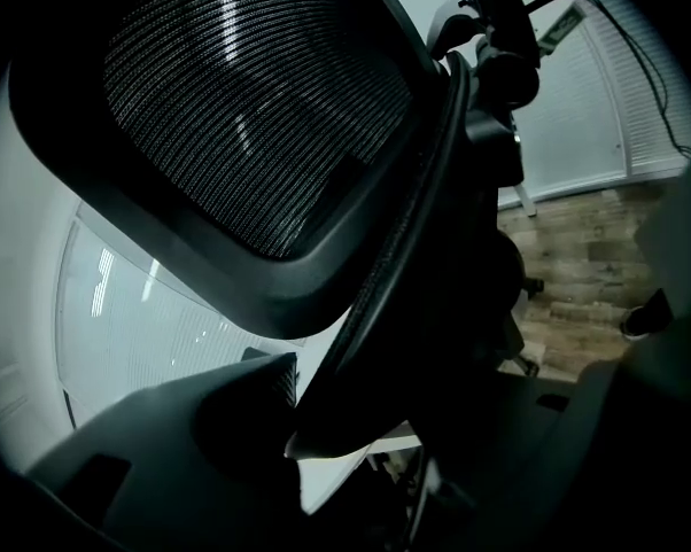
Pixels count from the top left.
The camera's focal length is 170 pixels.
camera depth of the spot at pixel column 247, row 334 = 74.2 centimetres
the spot at pixel column 202, row 341 → the spot at pixel column 276, row 343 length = 36.0 centimetres
camera range to the spot at pixel column 227, row 360 = 70.4 centimetres
the spot at pixel column 202, row 341 z distance from camera = 66.2 centimetres
the spot at pixel column 276, row 343 depth value = 79.0 centimetres
the spot at pixel column 204, row 304 distance from viewpoint = 66.7 centimetres
the spot at pixel column 208, row 331 distance from viewpoint = 67.3 centimetres
